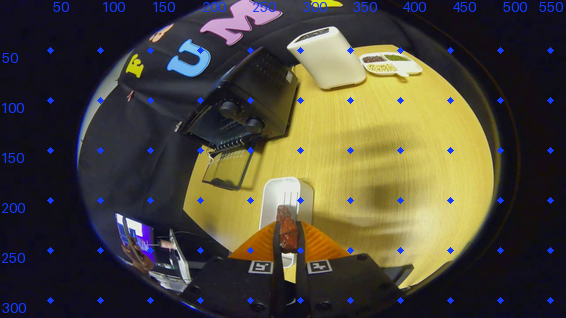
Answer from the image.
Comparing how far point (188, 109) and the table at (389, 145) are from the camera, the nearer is the table at (389, 145).
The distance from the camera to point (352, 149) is 22.3 cm.
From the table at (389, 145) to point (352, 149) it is 6.4 cm.
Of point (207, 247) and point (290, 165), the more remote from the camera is point (207, 247).
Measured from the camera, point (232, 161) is 43.3 cm away.
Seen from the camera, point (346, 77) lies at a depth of 22.7 cm.
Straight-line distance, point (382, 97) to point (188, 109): 126.3 cm.
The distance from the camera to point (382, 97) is 21.1 cm.
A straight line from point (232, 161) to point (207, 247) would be 132.1 cm long.
